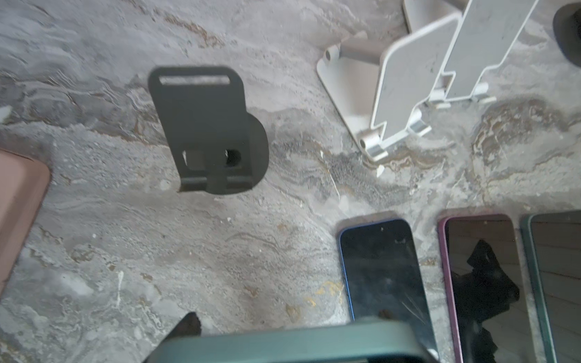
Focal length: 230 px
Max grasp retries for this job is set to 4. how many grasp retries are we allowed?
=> 4 retries
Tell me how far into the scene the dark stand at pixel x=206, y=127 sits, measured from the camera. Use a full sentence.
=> The distance between the lens and the dark stand at pixel x=206, y=127 is 15.8 centimetres.
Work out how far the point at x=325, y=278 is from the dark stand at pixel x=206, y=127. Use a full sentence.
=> Going straight from the point at x=325, y=278 to the dark stand at pixel x=206, y=127 covers 16.3 centimetres.
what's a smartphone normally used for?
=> calls, messages and apps
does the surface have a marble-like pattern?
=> yes, grey and veined
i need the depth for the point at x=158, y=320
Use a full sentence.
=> The camera is separated from the point at x=158, y=320 by 20.4 centimetres.
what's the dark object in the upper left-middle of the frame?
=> a phone stand
